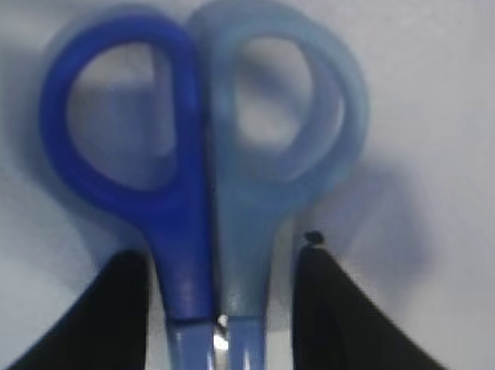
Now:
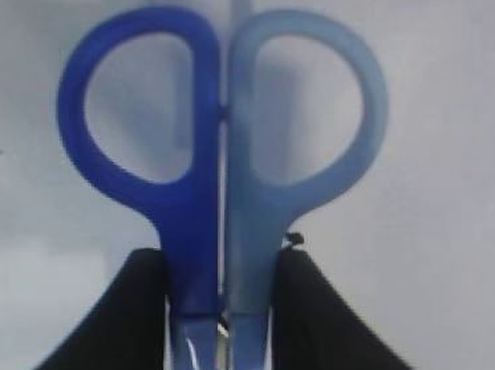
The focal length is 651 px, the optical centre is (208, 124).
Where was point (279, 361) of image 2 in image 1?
on the gripper
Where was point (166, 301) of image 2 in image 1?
on the gripper
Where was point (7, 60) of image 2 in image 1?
out of view
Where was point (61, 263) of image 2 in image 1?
hidden
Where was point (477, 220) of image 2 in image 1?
out of view
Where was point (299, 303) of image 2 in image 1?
on the gripper
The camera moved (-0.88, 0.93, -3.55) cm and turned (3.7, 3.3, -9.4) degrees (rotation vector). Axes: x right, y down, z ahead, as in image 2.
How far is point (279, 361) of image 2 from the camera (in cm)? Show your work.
Match in image 1: it moves with the camera, so can't triangulate
Depth by eye ≈ 10.7 cm
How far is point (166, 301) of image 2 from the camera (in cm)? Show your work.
Match in image 1: it moves with the camera, so can't triangulate
Depth by eye ≈ 11.2 cm
